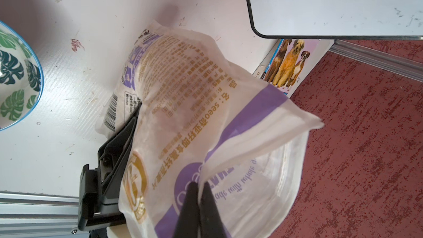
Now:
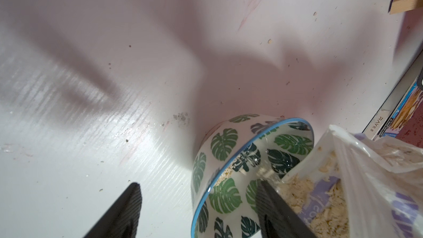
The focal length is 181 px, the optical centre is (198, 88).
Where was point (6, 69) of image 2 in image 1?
out of view
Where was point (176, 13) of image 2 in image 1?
out of view
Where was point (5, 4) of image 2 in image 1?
out of view
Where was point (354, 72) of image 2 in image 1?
[184, 11]
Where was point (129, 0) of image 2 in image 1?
out of view
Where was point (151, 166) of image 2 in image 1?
out of view
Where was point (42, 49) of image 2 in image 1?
out of view
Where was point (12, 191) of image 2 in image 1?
out of view
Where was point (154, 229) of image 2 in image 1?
out of view
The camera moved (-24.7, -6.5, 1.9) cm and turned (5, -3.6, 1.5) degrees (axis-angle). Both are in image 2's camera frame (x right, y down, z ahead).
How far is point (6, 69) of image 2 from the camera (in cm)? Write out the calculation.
Match in image 1: out of view, so can't triangulate
Estimated depth ≈ 8.4 cm
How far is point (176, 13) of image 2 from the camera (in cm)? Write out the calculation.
Match in image 1: out of view, so can't triangulate
Estimated depth ≈ 11.3 cm
